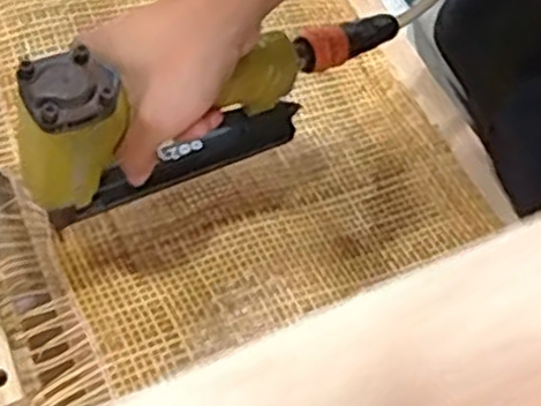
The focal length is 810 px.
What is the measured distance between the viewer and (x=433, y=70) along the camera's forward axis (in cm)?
68.8

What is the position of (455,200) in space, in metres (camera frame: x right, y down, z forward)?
(0.129, -0.003, 0.599)

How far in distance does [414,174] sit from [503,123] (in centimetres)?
7.8

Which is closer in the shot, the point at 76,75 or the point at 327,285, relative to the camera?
the point at 76,75

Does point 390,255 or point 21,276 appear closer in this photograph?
point 21,276

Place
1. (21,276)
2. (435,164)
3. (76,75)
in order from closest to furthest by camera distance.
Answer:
(76,75) → (21,276) → (435,164)

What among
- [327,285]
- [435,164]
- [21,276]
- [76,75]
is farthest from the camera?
[435,164]

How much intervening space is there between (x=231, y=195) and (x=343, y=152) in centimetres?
9.8

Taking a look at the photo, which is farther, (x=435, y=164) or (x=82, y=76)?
(x=435, y=164)

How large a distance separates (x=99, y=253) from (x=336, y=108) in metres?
0.220

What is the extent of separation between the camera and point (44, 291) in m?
0.481

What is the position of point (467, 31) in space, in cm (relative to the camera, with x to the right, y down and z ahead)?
(13.4, -11.7, 56.4)

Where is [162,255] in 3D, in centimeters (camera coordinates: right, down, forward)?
(-6.9, 3.3, 51.4)

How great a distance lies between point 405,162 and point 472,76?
7.9 centimetres

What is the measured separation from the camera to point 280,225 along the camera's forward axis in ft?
1.805

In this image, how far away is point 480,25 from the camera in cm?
54.2

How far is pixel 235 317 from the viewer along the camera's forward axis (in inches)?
19.50

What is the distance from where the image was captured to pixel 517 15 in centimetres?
49.7

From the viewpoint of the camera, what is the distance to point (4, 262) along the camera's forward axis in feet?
1.562

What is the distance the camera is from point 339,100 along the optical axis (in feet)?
2.054

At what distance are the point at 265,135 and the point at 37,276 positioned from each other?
0.582ft

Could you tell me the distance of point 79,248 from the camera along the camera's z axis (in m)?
0.503

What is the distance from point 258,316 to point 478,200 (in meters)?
0.198
